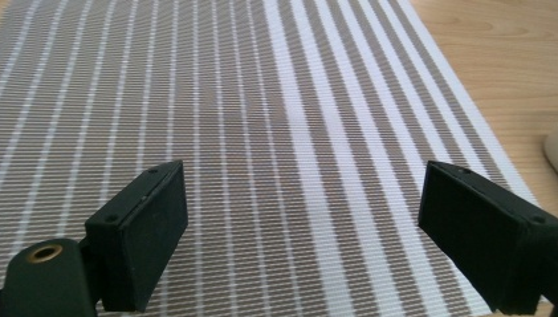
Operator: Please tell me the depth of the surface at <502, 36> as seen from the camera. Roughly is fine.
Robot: 287 millimetres
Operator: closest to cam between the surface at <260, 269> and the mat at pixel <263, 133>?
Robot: The surface at <260, 269>
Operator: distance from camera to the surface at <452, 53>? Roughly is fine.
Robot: 247 millimetres
